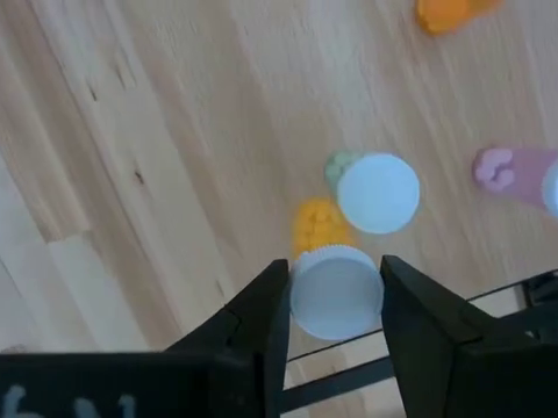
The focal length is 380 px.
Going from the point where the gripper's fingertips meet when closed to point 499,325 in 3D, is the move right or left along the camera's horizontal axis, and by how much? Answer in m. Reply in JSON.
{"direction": "right", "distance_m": 0.024}

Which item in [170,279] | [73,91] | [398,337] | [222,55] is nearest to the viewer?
[398,337]

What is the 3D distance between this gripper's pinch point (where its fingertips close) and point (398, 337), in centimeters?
2.8

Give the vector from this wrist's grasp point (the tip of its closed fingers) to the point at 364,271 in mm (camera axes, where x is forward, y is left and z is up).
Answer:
(-8, -8, 2)

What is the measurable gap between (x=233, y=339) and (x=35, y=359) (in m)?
0.03

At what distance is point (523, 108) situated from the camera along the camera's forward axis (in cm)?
16.6

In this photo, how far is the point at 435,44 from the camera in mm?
159

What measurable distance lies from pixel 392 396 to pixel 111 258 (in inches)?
11.96

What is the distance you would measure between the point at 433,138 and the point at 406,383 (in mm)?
120

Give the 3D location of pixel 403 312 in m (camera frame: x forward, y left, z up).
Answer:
(0.082, -0.028, -0.023)

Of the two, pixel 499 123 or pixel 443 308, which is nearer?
pixel 443 308

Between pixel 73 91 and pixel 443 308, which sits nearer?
pixel 443 308

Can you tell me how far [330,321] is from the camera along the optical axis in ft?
0.34

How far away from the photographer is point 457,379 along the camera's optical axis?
6.1cm

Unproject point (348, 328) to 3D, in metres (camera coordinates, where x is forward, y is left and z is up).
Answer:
(0.105, -0.020, -0.034)

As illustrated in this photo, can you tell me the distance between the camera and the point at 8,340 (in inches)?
14.14

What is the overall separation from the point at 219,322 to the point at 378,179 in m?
0.07

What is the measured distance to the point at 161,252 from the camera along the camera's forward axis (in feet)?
1.11

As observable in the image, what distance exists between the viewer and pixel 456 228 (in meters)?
0.18

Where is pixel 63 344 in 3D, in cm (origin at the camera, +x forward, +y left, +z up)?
(36.0, 20.3, -12.8)

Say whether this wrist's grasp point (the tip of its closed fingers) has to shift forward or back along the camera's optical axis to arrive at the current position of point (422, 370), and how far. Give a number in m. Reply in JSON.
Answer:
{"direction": "back", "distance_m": 0.035}

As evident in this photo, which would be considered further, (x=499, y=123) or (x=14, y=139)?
(x=14, y=139)

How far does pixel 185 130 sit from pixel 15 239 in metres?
0.18

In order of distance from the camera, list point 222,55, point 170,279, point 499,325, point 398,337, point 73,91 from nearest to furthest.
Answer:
1. point 499,325
2. point 398,337
3. point 222,55
4. point 73,91
5. point 170,279

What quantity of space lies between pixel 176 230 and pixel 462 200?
0.24 metres

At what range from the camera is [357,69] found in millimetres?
162

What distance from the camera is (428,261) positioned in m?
0.18
